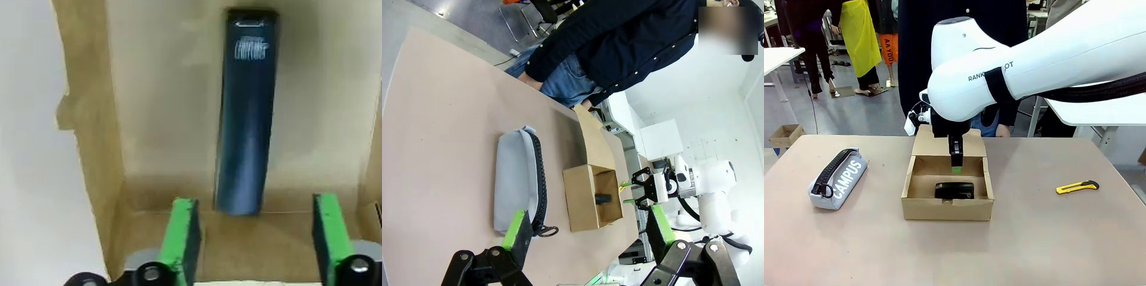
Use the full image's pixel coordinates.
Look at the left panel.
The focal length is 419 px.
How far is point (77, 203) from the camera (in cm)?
31.2
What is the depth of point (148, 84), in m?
0.274
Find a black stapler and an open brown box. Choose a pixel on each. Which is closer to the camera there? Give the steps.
Black stapler: at (248, 111), depth ≈ 23.5 cm
Open brown box: at (81, 82), depth ≈ 21.0 cm
Compare the depths: 21.0 < 23.5
Closer: open brown box
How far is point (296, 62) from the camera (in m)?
0.269
